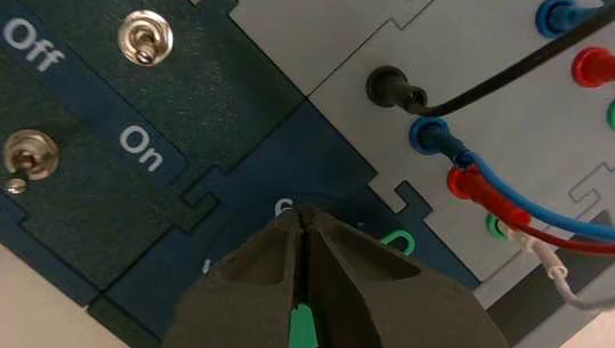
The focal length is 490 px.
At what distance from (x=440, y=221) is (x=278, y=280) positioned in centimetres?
10.1

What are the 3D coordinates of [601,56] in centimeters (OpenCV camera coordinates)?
(9.5, -3.8, 16.1)

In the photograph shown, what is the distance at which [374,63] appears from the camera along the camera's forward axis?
15.7cm

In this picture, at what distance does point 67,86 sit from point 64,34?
16 mm

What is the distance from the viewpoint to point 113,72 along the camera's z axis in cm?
14.5

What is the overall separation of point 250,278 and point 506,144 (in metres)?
0.118

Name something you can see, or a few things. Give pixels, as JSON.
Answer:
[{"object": "knob", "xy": [302, 337]}]

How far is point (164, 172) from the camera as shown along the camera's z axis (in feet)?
0.517

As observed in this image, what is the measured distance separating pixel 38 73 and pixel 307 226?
0.314 ft

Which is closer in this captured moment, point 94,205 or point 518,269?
point 94,205

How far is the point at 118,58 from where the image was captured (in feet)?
0.473

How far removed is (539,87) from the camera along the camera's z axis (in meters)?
0.168

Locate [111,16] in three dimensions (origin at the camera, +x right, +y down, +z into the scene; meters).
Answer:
(-0.060, -0.048, 0.140)

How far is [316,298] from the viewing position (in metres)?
0.121

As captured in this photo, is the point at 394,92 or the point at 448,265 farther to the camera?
the point at 448,265

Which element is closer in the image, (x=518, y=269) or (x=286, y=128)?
(x=286, y=128)

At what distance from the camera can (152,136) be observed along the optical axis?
0.502ft

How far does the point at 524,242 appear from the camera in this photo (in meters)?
0.177
